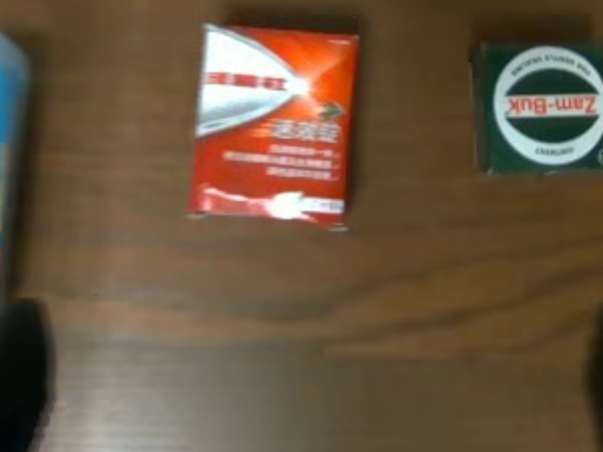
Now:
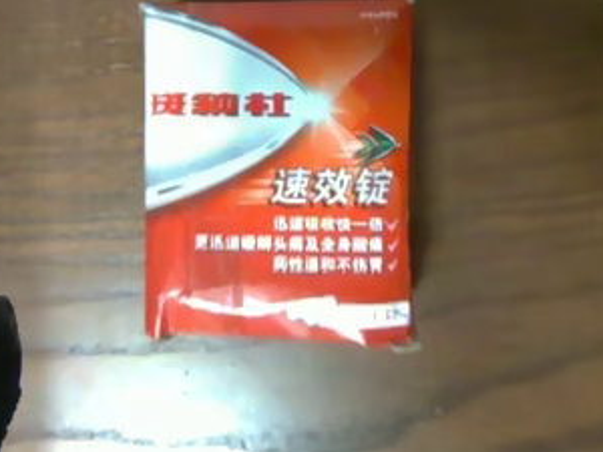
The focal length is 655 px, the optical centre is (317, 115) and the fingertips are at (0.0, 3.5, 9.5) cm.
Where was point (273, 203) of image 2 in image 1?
[271, 137]
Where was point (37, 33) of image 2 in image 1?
[130, 39]
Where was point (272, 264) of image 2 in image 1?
[267, 171]
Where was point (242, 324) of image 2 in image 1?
[245, 206]
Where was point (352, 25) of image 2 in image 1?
[324, 45]
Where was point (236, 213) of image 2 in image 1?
[249, 141]
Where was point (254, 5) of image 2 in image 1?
[270, 30]
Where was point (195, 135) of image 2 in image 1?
[232, 96]
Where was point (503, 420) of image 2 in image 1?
[397, 306]
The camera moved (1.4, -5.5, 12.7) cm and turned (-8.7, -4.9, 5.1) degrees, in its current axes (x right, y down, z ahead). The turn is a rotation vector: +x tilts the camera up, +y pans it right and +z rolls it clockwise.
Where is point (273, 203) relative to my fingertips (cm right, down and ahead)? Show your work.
Match in image 1: (271, 137)
Lens distortion: small
With the camera's turn undone = (271, 137) rotated by (8.7, 4.9, -5.1) degrees = (325, 39)
Shift in y = 39 - 203 = -164 px
Pixels from centre = 39 - 115 = -76 px
Depth = (focal length × move down - pixels from centre × move ahead) / shift = (655 × (-5.5) - (-76) × 12.7) / (-164) = (-3602.5 - (-965.2)) / (-164) = -2637.3 / (-164) = 16.1 cm
Right of the camera = (x - centre x) × depth / focal length = (273 - 317) × 16.1 / 655 = -1.1 cm
Down from the camera = (y - centre y) × depth / focal length = (203 - 115) × 16.1 / 655 = 2.2 cm
From the fingertips = (right, down, depth) - fingertips = (-1.1, 2.2, 16.1) - (0.0, 3.5, 9.5) = (-1.1, -1.3, 6.6) cm
Between the fingers? no
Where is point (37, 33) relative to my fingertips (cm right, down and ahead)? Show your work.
Match in image 1: (130, 39)
Lens distortion: small
With the camera's turn undone = (130, 39) rotated by (8.7, 4.9, -5.1) degrees = (175, -47)
Shift in x = 175 - 37 = 138 px
Pixels from centre = 175 - 317 = -142 px
Depth = (focal length × move right - pixels from centre × move ahead) / shift = (655 × 1.4 - (-142) × 12.7) / 138 = (917 - (-1803.4)) / 138 = 2720.4 / 138 = 19.7 cm
Right of the camera = (x - centre x) × depth / focal length = (37 - 317) × 19.7 / 655 = -8.4 cm
Down from the camera = (y - centre y) × depth / focal length = (33 - 115) × 19.7 / 655 = -2.5 cm
From the fingertips = (right, down, depth) - fingertips = (-8.4, -2.5, 19.7) - (0.0, 3.5, 9.5) = (-8.4, -6.0, 10.2) cm
Between the fingers? no
